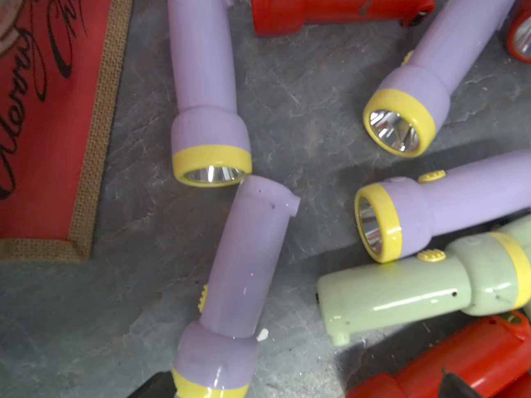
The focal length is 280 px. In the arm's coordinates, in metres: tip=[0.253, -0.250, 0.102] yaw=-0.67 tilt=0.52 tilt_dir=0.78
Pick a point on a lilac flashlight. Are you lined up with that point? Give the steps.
Lilac flashlight: pixel (216, 349)
Going straight down, the gripper lands at: (296, 310)
Gap right in the image ≈ -0.045 m
Gap up in the image ≈ -0.010 m
Image right, in the arm's axes = (cos(yaw), sin(yaw)) = (cos(-0.67), sin(-0.67)) = (0.784, -0.621)
Image up, in the arm's axes = (-sin(yaw), cos(yaw)) = (0.621, 0.784)
Move = gap right × image right + gap up × image up = -0.045 × (0.784, -0.621) + (-0.010) × (0.621, 0.784) = (-0.041, 0.020) m
Target = tip + move = (0.253, -0.250) + (-0.041, 0.020) = (0.212, -0.230) m
Length of the move = √((-0.041)² + 0.020²) = 0.046 m
Lined up (within 0.02 m)? 0.046 ≥ 0.02, so no
